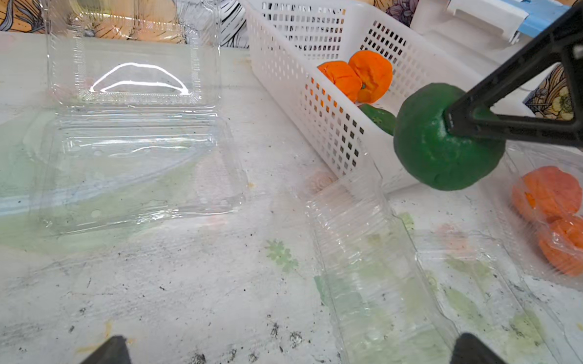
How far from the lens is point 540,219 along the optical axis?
37.1cm

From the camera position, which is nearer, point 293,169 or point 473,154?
point 473,154

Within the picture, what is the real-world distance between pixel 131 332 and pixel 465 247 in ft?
1.002

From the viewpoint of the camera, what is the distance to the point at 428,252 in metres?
0.320

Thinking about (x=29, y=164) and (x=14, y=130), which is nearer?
(x=29, y=164)

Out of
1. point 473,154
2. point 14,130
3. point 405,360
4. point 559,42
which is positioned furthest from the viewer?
point 14,130

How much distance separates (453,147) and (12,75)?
0.449 m

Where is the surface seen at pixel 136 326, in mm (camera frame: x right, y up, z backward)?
(-101, -88, -220)

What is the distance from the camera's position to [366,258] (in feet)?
0.980

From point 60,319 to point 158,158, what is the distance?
153 millimetres

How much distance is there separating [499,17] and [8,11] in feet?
2.170

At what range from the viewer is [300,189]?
0.338 m

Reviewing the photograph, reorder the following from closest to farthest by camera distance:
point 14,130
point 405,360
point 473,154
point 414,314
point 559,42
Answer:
point 559,42 → point 473,154 → point 405,360 → point 414,314 → point 14,130

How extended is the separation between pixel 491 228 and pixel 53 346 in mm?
403

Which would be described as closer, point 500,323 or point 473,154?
point 473,154

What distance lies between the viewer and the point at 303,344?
0.236 meters

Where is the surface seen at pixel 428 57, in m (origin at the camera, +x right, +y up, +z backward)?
(0.208, 0.177, -0.488)

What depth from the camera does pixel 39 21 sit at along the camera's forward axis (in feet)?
1.510

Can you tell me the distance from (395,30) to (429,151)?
0.387 m

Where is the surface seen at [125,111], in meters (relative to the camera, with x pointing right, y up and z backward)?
(-0.183, 0.074, -0.361)

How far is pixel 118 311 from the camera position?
0.224 m

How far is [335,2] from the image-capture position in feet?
1.730

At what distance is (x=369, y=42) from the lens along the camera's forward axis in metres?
0.564
